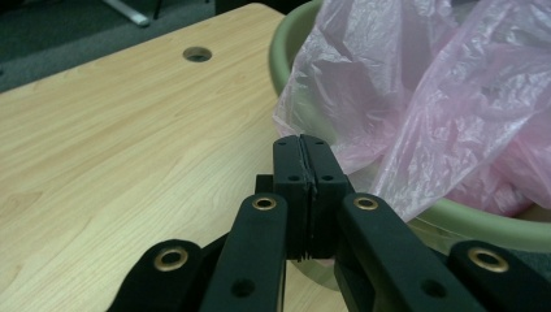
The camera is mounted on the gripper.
d(the point at <190, 124>, the point at <217, 78>) (mm) = 110
the point at <129, 211> camera distance (mm) = 296
the point at <202, 183>-the point at <190, 124> closer to camera = point at <202, 183>
nearest pick (the point at <217, 78>, the point at <18, 239>) = point at <18, 239>
camera depth of the point at <270, 219> (mm) = 69
Euclidean the point at <202, 183>–the point at <129, 211> (mm) = 80
d(the point at <18, 239>, the point at <270, 219>) (mm) = 315
lens-to-point at <381, 234> distance (mm) = 62
